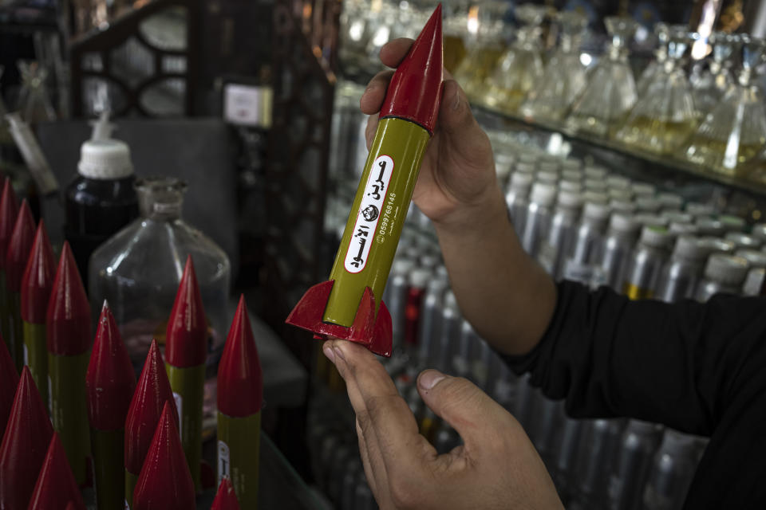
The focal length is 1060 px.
1. wondering how long the red nose cone located at (146, 409) is
I make the red nose cone located at (146, 409) about 3.5 inches.
2. The white bottle cap located at (104, 159) — how wide is it in reality?
About 1.8 inches.
3. Before I do anything, I need to know how wide the decorative glass bottle with stopper located at (159, 269) is.
It's about 4.9 inches across.
4. open gripper how much for the red nose cone located at (146, 409)?
I'd estimate 1.2 inches.
